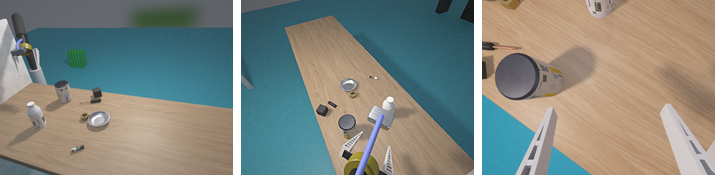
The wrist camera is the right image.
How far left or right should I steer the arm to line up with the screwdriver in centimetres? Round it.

25 to the left

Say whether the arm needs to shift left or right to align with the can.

left

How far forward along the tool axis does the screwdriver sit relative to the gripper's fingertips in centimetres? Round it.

23

